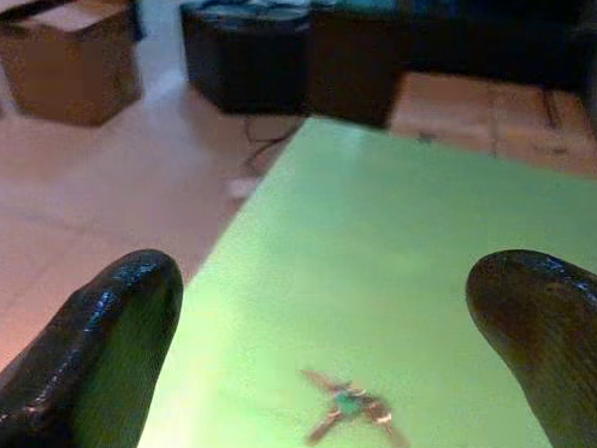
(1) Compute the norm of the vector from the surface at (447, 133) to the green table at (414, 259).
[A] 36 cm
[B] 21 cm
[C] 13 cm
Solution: A
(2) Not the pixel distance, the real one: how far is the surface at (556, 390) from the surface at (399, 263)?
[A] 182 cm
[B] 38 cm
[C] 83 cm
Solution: B
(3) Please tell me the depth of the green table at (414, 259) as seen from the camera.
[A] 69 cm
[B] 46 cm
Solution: B
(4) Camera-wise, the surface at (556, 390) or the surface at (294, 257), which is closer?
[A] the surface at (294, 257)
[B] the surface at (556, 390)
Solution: B
